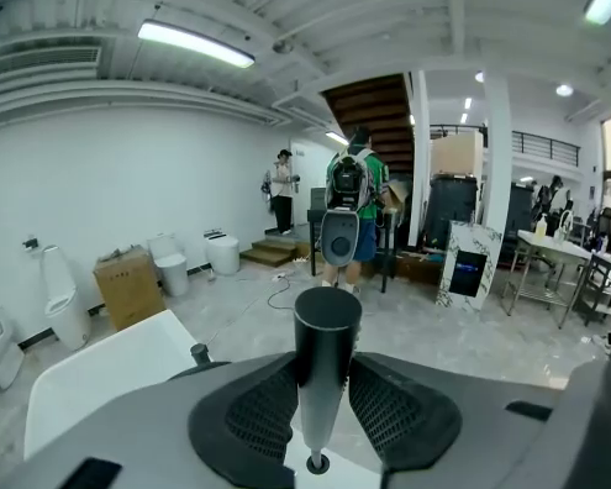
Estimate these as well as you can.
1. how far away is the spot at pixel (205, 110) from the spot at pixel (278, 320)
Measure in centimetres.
My estimate is 329.6 cm.
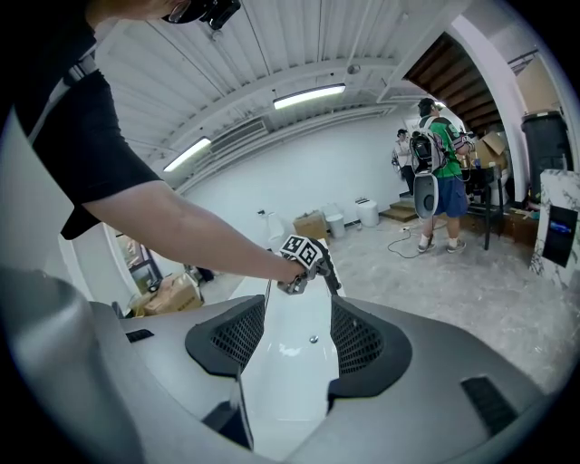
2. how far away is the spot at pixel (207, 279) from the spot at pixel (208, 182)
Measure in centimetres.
My estimate is 261.4 cm.
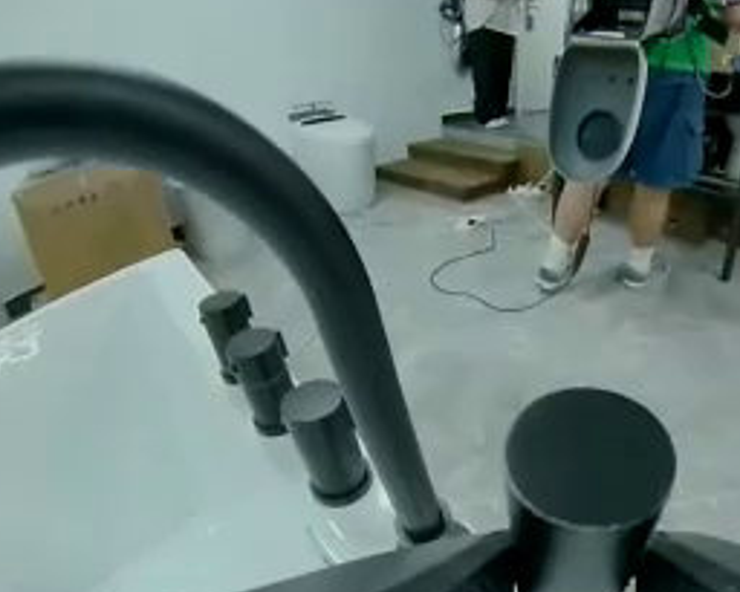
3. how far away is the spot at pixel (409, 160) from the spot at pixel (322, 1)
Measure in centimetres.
My estimate is 127.0 cm.
